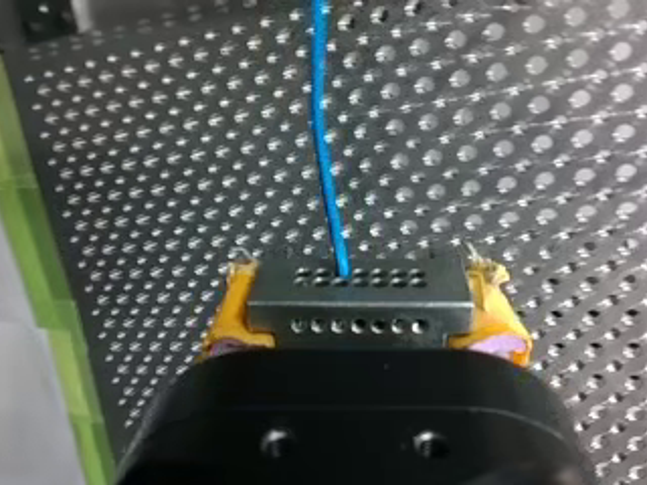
**quick q: pixel x=445, y=182 under 20 centimetres from the cam?**
No

**Tell me if pixel x=69, y=134 is beyond 30 centimetres from the camera.**
Yes

**Which is further off, pixel x=87, y=393 or pixel x=360, y=47?**
pixel x=87, y=393

**Estimate depth: pixel x=461, y=132. (Unit: cm) Just the number.**
33.6

**Can you see whether pixel x=15, y=241 or pixel x=122, y=39 is farther from the camera?**
pixel x=15, y=241

**How far apart are pixel x=69, y=134 and pixel x=461, y=132 in real space, point to point? (Unit: cm) Just the number.**
28.5

